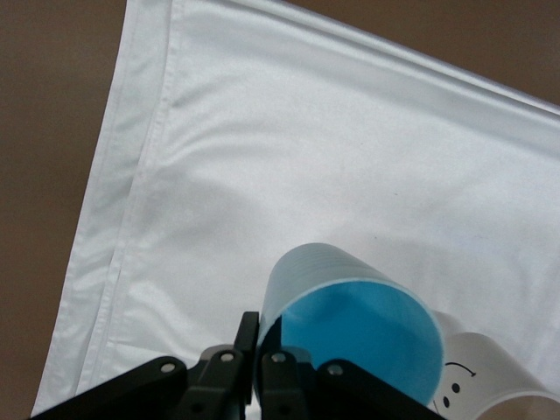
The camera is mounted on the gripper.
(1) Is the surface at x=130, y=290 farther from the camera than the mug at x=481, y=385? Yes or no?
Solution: yes
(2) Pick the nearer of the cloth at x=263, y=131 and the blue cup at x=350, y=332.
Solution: the blue cup
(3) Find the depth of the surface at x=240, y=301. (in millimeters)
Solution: 355mm
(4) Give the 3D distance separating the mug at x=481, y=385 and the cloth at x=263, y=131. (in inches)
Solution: 10.5in
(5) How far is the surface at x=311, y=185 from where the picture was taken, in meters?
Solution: 0.330m
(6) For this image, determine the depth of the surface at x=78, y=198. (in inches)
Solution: 13.1in
